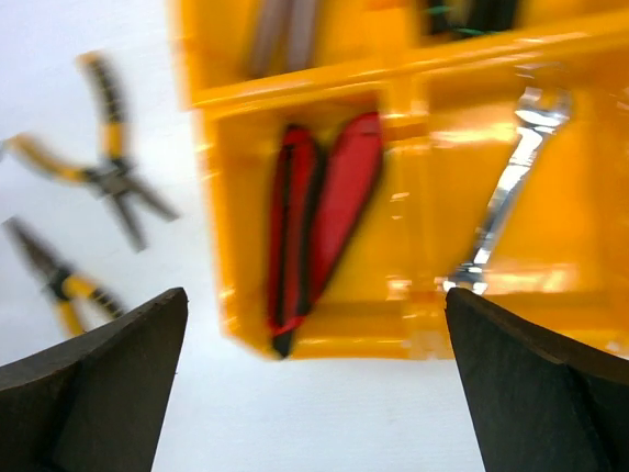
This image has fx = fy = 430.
In the real scene, the tray at pixel (326, 69) and the spot at pixel (562, 454) are separated by 20 cm, point to point.
In the real scene, the spot at pixel (35, 74) and the spot at pixel (306, 208) are separated by 27 cm, point to point.
In the real scene, the spot at pixel (444, 200) and the knives at pixel (315, 217) are separated by 9 cm, point to point.
In the real scene, the spot at pixel (68, 460) and the spot at pixel (441, 209) are separated by 26 cm, point to point.
From the look of it, the knives at pixel (315, 217) are 30 cm from the camera.
The tray at pixel (326, 69) sits 22 cm from the camera.
Of the two, the spot at pixel (444, 200) and the spot at pixel (68, 460), the farther is the spot at pixel (444, 200).
Measured from the camera, the farther of the spot at pixel (35, 74) and the spot at pixel (441, 209) is the spot at pixel (35, 74).
